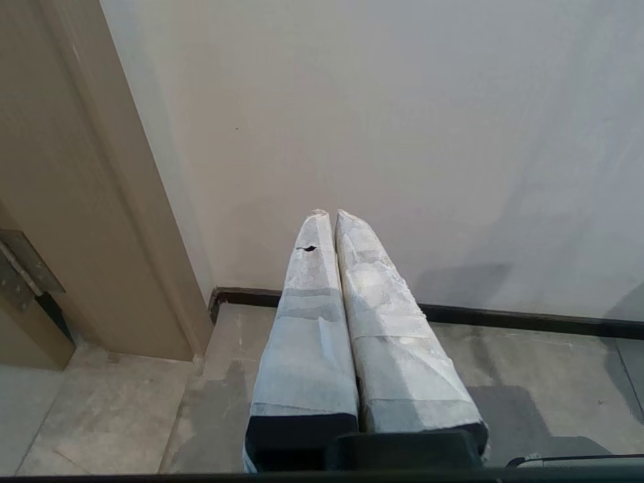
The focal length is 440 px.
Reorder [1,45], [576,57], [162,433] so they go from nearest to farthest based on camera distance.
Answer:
[1,45] → [576,57] → [162,433]

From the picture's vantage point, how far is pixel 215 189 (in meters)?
0.742

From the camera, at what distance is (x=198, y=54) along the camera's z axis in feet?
1.865

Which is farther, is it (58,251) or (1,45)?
(58,251)

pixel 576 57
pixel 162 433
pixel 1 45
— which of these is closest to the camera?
pixel 1 45

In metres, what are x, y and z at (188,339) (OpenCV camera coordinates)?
(-0.256, 0.187, 0.814)

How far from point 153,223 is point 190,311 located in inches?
9.01

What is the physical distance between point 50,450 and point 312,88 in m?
0.773

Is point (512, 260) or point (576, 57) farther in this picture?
point (512, 260)

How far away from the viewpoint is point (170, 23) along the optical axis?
0.542 metres

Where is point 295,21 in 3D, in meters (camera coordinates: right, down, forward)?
(-0.033, -0.265, 0.528)

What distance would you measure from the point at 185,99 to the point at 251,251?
32.8cm

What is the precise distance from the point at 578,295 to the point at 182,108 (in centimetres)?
77.7

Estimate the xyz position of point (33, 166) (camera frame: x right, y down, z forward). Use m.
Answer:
(-0.359, -0.094, 0.522)

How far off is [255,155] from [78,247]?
302mm

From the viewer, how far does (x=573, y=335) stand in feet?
3.006

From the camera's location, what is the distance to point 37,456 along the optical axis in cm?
74.5

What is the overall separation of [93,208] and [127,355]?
16.75 inches

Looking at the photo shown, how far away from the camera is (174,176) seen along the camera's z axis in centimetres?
69.2

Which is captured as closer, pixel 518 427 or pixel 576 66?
pixel 576 66

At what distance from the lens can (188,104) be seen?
625 millimetres

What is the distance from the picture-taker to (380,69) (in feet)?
1.847

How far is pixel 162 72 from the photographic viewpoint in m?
0.592
